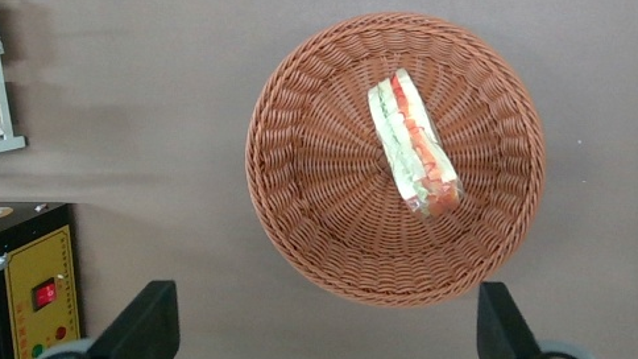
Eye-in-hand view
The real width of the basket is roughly 0.294 m.
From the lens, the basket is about 0.556 m away.
